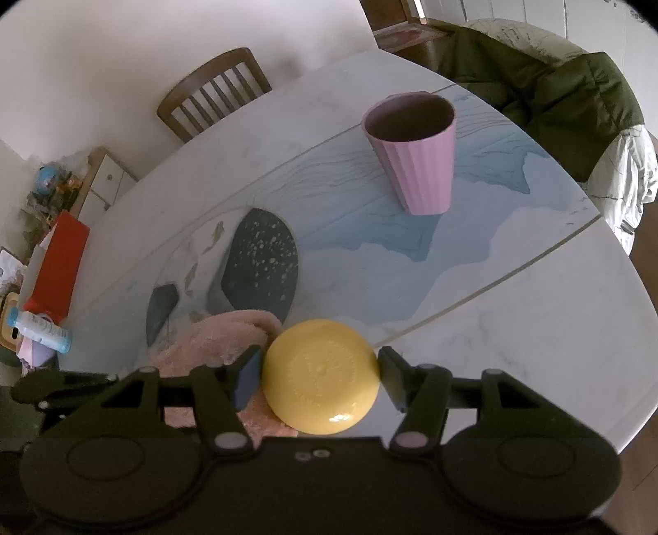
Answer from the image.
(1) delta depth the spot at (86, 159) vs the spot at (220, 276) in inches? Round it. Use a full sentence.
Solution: Depth-wise, the spot at (86, 159) exceeds the spot at (220, 276) by 24 inches.
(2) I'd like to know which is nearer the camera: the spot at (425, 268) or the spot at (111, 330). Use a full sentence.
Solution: The nearer to the camera, of the spot at (425, 268) and the spot at (111, 330), is the spot at (425, 268).
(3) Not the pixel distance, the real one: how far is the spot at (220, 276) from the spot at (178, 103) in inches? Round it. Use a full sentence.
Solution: The spot at (220, 276) and the spot at (178, 103) sit about 41 inches from each other.
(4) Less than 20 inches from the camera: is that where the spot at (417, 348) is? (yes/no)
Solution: Yes.
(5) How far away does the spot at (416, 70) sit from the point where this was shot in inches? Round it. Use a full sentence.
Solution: The spot at (416, 70) is at a depth of 16 inches.
